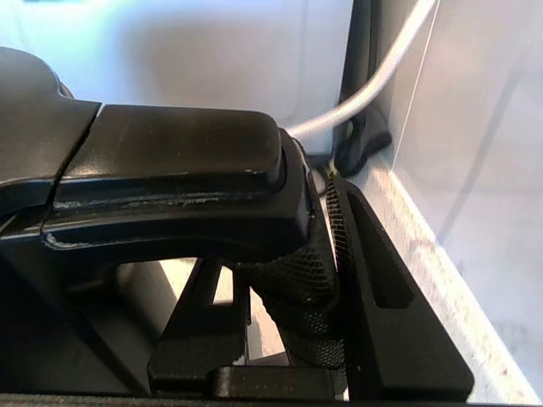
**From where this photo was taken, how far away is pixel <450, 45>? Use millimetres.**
Close to 240 mm.

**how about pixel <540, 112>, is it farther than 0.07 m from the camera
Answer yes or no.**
Yes

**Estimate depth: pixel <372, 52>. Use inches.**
Close to 13.6 in.

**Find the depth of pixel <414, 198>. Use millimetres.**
Approximately 304 mm.

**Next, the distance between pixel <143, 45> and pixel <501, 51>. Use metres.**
The distance is about 0.256 m.

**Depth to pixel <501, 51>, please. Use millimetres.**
Its depth is about 198 mm.

